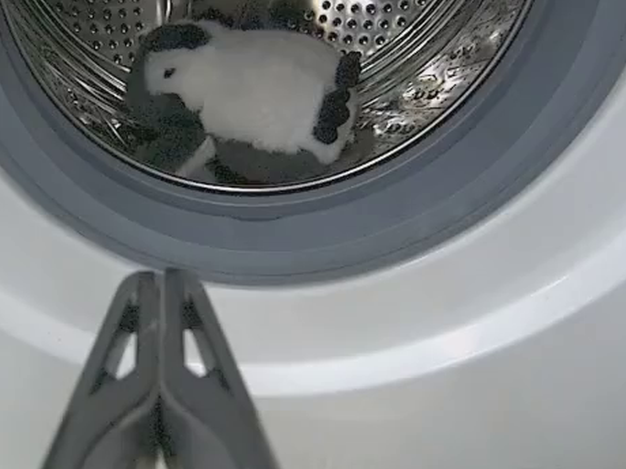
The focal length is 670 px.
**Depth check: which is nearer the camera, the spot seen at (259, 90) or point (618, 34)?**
Going with point (618, 34).

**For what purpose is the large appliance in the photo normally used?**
Washing clothes

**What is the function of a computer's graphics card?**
A graphics card processes and renders images for output to a display.

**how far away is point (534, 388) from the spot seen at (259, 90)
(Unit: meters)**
It's about 0.334 m.

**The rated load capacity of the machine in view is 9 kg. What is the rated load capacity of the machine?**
9 kg

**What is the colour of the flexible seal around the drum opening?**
Grey

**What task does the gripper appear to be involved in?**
It appears to be loading or unloading the drum of a front-opening machine.

